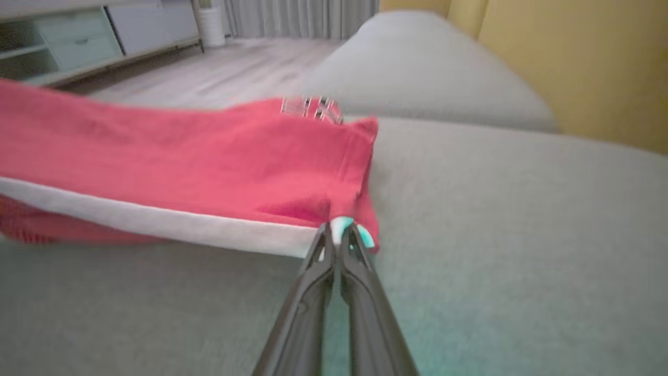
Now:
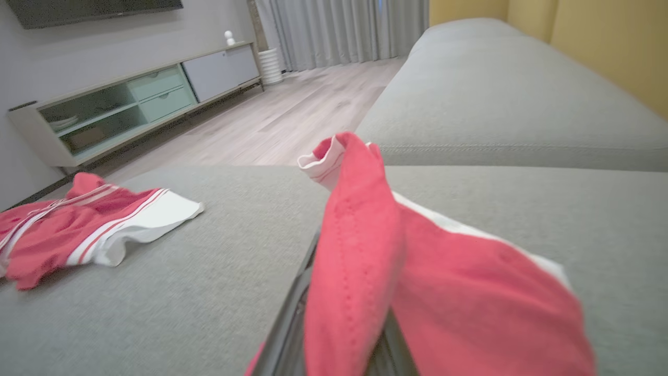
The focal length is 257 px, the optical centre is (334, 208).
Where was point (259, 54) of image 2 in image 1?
[200, 12]
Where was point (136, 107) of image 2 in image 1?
[46, 51]
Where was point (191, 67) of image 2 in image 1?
[117, 13]
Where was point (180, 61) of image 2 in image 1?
[105, 5]
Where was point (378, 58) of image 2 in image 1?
[328, 37]
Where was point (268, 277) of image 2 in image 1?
hidden
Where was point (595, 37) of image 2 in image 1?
[510, 37]
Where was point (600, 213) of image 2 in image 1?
[471, 146]
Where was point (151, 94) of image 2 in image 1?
[66, 38]
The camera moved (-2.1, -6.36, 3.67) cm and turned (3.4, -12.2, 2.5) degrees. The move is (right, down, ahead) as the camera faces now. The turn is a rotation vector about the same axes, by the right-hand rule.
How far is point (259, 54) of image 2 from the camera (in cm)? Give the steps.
In image 1: (200, 12)
Lens distortion: small
Without the rotation = (200, 12) rotated by (-3.4, 12.2, -2.5) degrees = (260, 54)
Disparity in x = 260 - 259 = 1 px, too small to triangulate
Depth by eye ≈ 280.0 cm
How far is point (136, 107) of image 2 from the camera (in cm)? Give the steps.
In image 1: (46, 51)
Lens distortion: too large to triangulate
Depth by eye ≈ 175.0 cm
